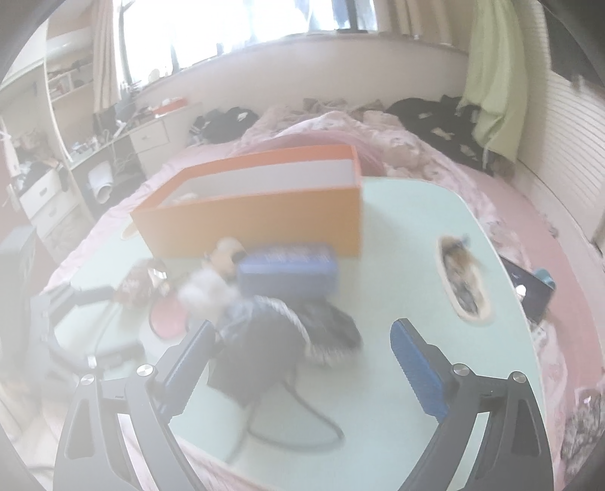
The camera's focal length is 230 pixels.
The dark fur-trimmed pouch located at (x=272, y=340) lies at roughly 11.2 cm from the camera.
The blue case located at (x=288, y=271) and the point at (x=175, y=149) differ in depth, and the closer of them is the blue case located at (x=288, y=271).
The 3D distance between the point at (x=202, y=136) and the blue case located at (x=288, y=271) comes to 151.3 cm.
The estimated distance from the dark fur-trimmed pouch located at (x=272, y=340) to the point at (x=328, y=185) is 22.5 cm.
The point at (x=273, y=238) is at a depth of 19.8 cm.
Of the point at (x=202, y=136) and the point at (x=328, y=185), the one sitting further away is the point at (x=202, y=136).
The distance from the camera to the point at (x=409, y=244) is 20.9 cm.
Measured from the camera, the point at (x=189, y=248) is 22.5 cm away.
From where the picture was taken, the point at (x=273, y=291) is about 15.1 cm away.
